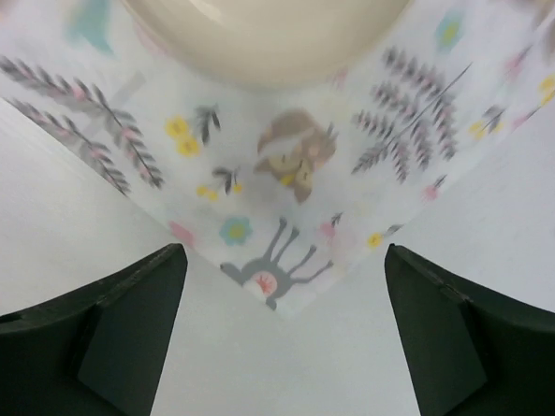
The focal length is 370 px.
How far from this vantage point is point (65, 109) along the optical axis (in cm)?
23.1

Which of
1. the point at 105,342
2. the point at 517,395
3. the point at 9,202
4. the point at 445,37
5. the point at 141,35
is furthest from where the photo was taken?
the point at 445,37

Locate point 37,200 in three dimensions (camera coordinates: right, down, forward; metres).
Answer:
(-0.163, -0.005, 0.251)

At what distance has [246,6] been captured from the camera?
0.753ft

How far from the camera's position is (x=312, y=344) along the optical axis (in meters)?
0.38

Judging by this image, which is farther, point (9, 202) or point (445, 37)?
point (445, 37)

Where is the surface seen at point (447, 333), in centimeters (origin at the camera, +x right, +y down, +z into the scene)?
(4.2, 3.1, 9.1)

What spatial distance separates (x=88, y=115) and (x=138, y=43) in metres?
0.06

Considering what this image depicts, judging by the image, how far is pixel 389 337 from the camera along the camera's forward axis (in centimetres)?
40.0

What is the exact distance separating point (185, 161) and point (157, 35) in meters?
0.08

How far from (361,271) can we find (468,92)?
0.18m

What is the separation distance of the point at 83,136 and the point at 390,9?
0.739 feet

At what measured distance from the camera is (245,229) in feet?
0.98

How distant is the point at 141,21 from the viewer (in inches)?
8.67

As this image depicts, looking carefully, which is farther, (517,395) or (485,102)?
(485,102)

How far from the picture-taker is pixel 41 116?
0.752 ft

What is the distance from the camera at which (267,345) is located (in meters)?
0.36

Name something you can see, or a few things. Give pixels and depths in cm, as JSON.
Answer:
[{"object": "cloth", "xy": [286, 164], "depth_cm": 28.3}, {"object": "plate", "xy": [267, 24], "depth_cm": 23.7}]
